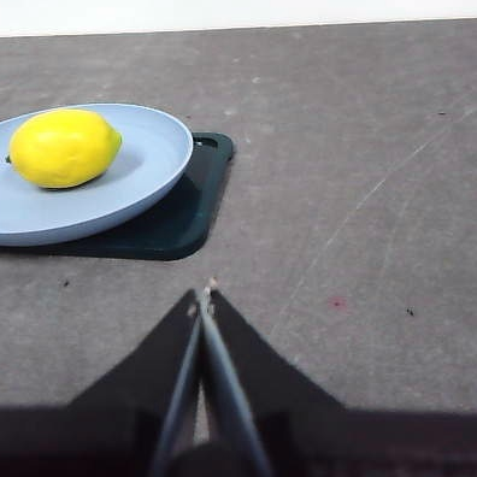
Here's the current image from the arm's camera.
What does the yellow lemon measure across?
a) 0.050 meters
b) 0.077 meters
c) 0.118 meters
-> b
Where along the depth axis is the black tray, counting from the camera?
a) 0.363 meters
b) 0.974 meters
c) 1.597 meters
d) 0.595 meters
-> a
How far is it from the yellow lemon at (60, 148) over to the black tray at (166, 233)?
a) 0.052 meters
b) 0.099 meters
-> b
